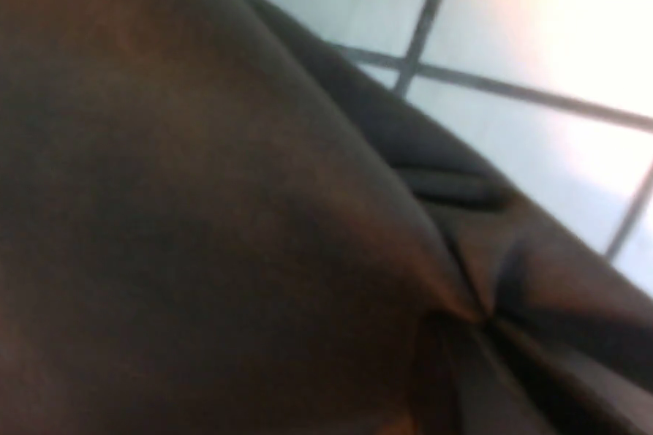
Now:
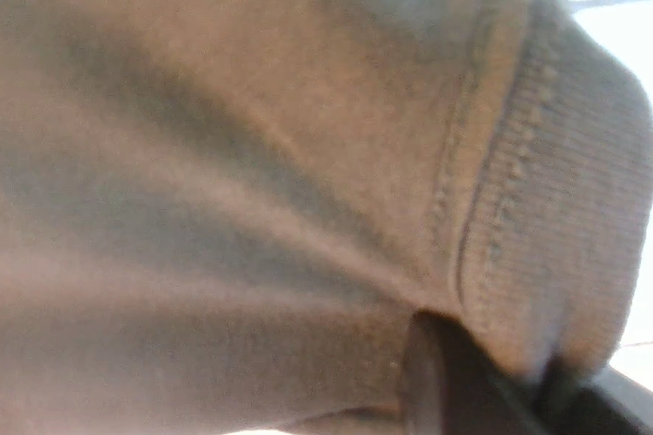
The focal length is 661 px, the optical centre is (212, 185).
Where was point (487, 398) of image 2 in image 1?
on the gripper
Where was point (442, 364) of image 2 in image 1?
on the gripper
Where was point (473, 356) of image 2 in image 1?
on the gripper
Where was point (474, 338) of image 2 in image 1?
on the gripper
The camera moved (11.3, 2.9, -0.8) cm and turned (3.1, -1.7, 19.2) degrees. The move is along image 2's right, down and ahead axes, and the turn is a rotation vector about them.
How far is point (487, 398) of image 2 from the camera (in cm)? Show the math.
Match in image 1: it moves with the camera, so can't triangulate
Depth ≈ 8.9 cm
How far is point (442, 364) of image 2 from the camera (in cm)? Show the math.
Match in image 1: it moves with the camera, so can't triangulate
Depth ≈ 9.9 cm
